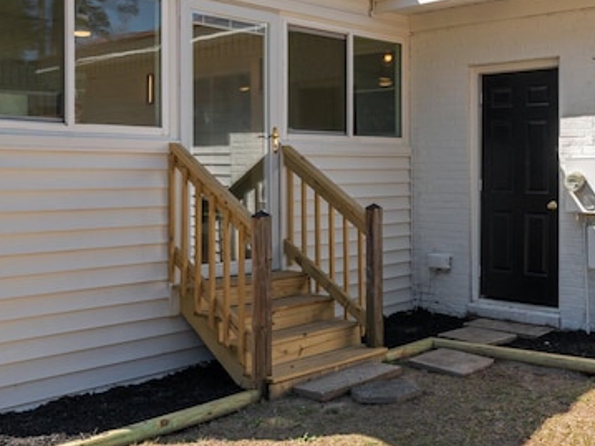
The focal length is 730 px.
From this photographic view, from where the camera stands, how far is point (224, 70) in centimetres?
547

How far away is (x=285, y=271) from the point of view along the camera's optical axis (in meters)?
5.73

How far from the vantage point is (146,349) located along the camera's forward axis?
5.10m

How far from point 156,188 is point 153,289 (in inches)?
26.6

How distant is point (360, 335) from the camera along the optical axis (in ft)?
17.5

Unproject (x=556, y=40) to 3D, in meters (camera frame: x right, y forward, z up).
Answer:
(2.17, 5.88, 1.53)

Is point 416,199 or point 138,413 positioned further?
point 416,199

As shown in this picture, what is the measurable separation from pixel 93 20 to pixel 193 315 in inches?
79.3

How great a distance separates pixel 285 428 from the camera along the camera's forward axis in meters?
4.14

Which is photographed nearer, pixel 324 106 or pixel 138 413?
pixel 138 413

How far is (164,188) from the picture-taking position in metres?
5.10

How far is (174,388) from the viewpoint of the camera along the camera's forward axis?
16.1ft

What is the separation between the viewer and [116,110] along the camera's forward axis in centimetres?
491

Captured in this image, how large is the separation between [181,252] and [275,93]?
154 cm

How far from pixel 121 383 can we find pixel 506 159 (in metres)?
3.68

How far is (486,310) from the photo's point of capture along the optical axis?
21.4ft

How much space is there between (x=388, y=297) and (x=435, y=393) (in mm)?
2283

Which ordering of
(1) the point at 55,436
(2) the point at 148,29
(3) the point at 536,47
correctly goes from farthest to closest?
(3) the point at 536,47
(2) the point at 148,29
(1) the point at 55,436

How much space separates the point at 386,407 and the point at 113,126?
248cm

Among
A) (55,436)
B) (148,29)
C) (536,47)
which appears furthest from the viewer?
(536,47)

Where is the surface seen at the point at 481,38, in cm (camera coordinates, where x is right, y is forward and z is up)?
(165, 638, 166)

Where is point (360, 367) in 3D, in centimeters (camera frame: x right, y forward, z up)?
(43, 502, -97)

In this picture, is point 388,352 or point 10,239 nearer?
point 10,239
